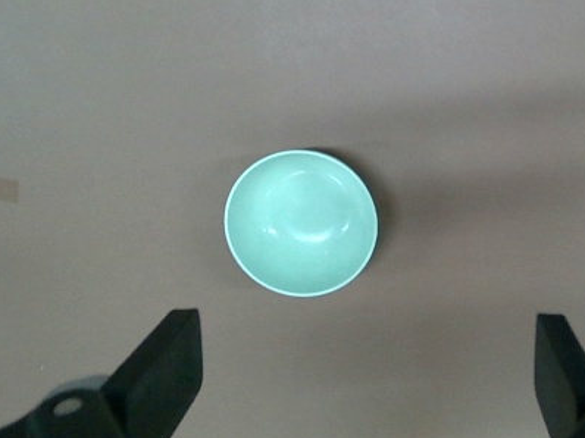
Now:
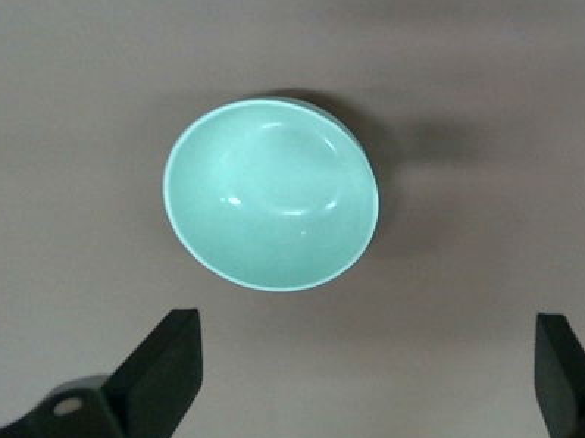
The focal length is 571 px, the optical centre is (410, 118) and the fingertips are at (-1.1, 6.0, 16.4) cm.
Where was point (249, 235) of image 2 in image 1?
[284, 254]
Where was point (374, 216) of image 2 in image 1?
[375, 234]
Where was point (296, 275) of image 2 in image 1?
[320, 282]
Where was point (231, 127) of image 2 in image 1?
[270, 174]
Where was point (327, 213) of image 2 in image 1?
[341, 235]
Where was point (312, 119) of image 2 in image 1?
[327, 166]
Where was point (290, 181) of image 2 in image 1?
[313, 213]
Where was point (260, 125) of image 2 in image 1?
[290, 173]
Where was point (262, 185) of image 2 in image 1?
[292, 218]
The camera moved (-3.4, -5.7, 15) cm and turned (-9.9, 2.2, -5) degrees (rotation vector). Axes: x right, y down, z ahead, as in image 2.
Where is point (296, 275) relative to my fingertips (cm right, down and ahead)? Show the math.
In image 1: (320, 282)
Lens distortion: small
With the camera's turn undone = (320, 282) rotated by (9.9, -2.2, 5) degrees = (291, 171)
Shift in y = 171 - 275 = -104 px
Pixels from centre = 171 - 118 = 53 px
Depth = (focal length * move down - pixels from centre * move ahead) / shift = (571 * (-5.7) - 53 * 15) / (-104) = (-3254.7 - 795) / (-104) = -4049.7 / (-104) = 38.9 cm
Right of the camera = (x - centre x) * depth / focal length = (296 - 410) * 38.9 / 571 = -7.8 cm
Down from the camera = (y - centre y) * depth / focal length = (275 - 118) * 38.9 / 571 = 10.7 cm
Offset = (right, down, depth) - fingertips = (-7.8, 10.7, 38.9) - (-1.1, 6.0, 16.4) = (-6.7, 4.7, 22.5) cm
Between the fingers? no
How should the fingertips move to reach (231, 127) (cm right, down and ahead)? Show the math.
In image 1: (270, 174)
Lens distortion: small
With the camera's turn undone = (270, 174) rotated by (9.9, -2.2, 5) degrees = (246, 62)
Shift in y = 62 - 127 = -65 px
Pixels from centre = 62 - 118 = -56 px
Depth = (focal length * move down - pixels from centre * move ahead) / shift = (571 * (-5.7) - (-56) * 15) / (-65) = (-3254.7 - (-840)) / (-65) = -2414.7 / (-65) = 37.1 cm
Right of the camera = (x - centre x) * depth / focal length = (231 - 410) * 37.1 / 571 = -11.6 cm
Down from the camera = (y - centre y) * depth / focal length = (127 - 118) * 37.1 / 571 = 0.6 cm
Offset = (right, down, depth) - fingertips = (-11.6, 0.6, 37.1) - (-1.1, 6.0, 16.4) = (-10.5, -5.4, 20.7) cm
Between the fingers? no
